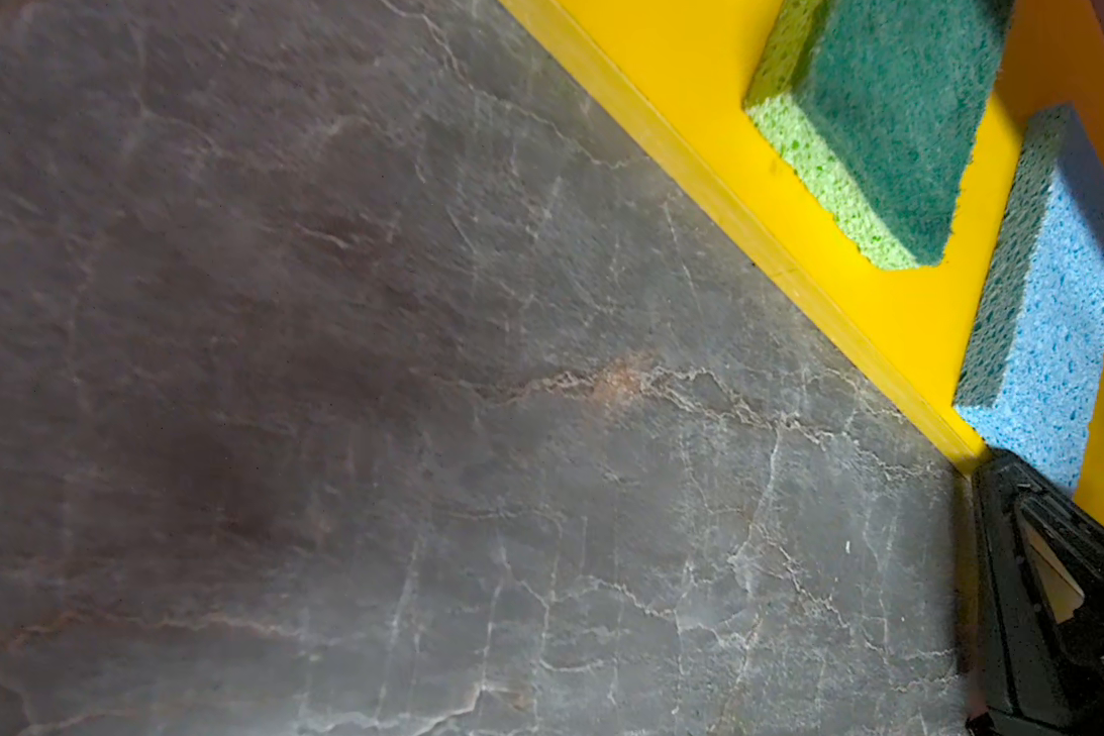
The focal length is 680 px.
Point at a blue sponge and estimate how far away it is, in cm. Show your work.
Pixel: (1036, 353)
Endpoints: (1013, 451), (1087, 136)
Size in pixels = √((1087 - 1013)² + (451 - 136)²) = 324 px
Actual size ≈ 11.8 cm
Depth = focal length · actual size / size in pixels = 680 · 11.8 / 324 = 24.8 cm
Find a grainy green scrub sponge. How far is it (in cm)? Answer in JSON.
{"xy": [888, 37], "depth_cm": 17.2}
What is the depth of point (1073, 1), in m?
0.28
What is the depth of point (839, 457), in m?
0.22
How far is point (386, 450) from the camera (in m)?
0.13
